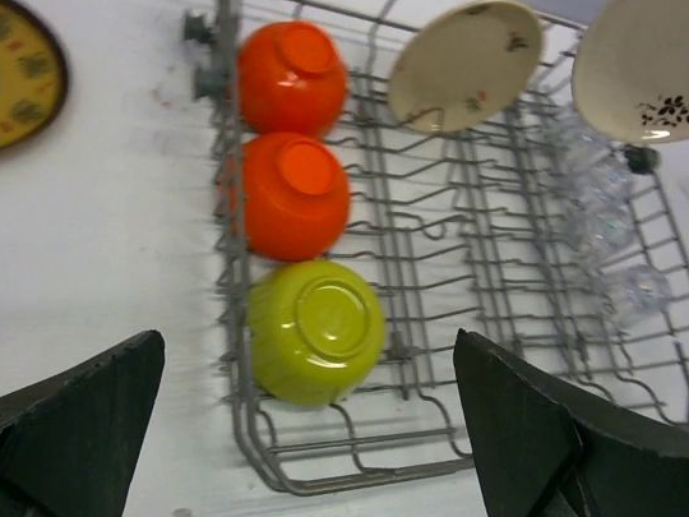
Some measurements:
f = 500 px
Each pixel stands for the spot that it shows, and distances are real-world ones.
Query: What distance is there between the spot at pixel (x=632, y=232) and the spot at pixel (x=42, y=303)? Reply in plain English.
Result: Close to 516 millimetres.
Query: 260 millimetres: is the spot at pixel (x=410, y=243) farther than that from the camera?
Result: yes
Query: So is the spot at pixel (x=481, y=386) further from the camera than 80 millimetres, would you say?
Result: yes
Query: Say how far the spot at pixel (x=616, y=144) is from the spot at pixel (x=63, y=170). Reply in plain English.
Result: That's roughly 561 millimetres.
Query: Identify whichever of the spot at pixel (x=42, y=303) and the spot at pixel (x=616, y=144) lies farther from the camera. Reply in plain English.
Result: The spot at pixel (x=616, y=144), I'd say.
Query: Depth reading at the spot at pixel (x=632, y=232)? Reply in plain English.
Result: 493 millimetres.
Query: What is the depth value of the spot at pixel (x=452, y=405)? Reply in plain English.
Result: That's 433 millimetres.
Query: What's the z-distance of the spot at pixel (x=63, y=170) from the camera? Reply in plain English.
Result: Depth: 363 millimetres.
